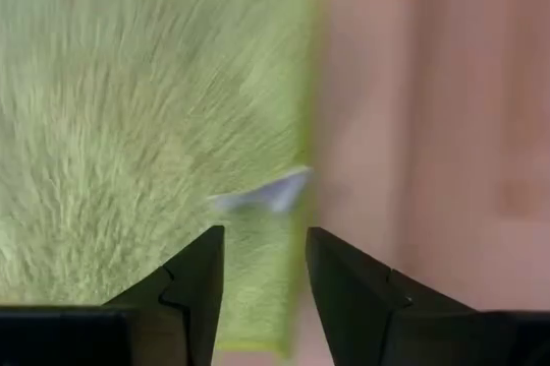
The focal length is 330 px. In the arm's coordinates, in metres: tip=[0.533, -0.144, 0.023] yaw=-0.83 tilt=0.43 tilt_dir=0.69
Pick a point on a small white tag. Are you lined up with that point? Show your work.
Small white tag: at (265, 193)
Spot straight below the gripper: (268, 240)
Gap right in the picture ≈ -0.001 m
Gap up in the picture ≈ 0.018 m
Picture right, in the arm's axes = (cos(yaw), sin(yaw)) = (cos(-0.83), sin(-0.83)) = (0.675, -0.738)
Picture up, in the arm's axes = (-sin(yaw), cos(yaw)) = (0.738, 0.675)
Move = gap right * picture right + gap up * picture up = -0.001 * (0.675, -0.738) + 0.018 * (0.738, 0.675) = (0.013, 0.013) m
Goal = tip + move = (0.533, -0.144) + (0.013, 0.013) = (0.546, -0.131) m
Length of the move = sqrt(0.013^2 + 0.013^2) = 0.018 m
Lined up (within 0.02 m)? 0.018 < 0.02, so yes
